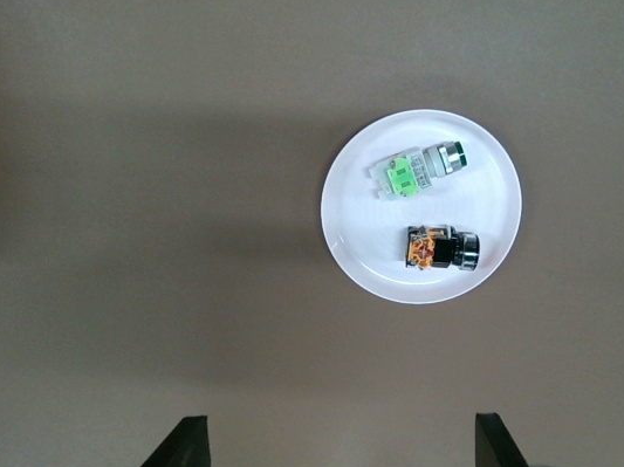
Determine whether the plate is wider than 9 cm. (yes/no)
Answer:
yes
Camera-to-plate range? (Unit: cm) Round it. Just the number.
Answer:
43
